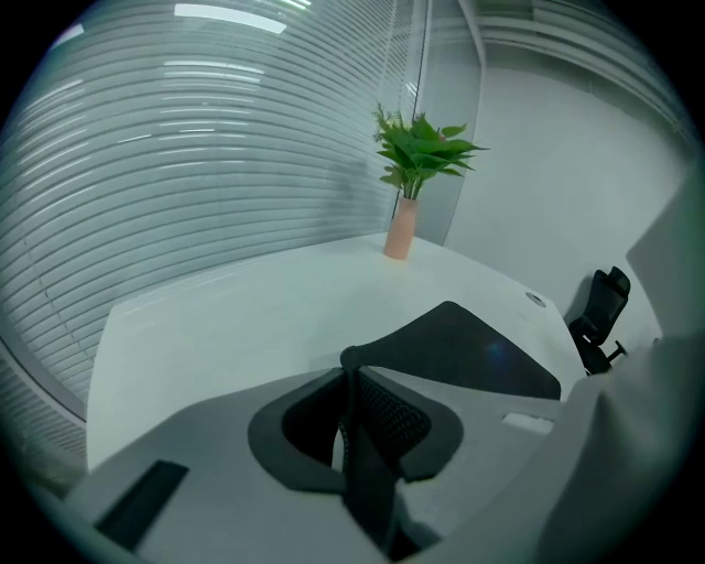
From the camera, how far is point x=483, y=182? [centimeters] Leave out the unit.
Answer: 113.4
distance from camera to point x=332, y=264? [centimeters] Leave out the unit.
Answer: 30.5
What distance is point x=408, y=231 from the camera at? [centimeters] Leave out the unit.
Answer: 34.3
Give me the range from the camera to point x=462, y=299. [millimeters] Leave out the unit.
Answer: 264
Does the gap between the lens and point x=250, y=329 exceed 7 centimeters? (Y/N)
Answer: Y
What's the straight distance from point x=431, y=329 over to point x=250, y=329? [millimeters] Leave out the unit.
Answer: 206
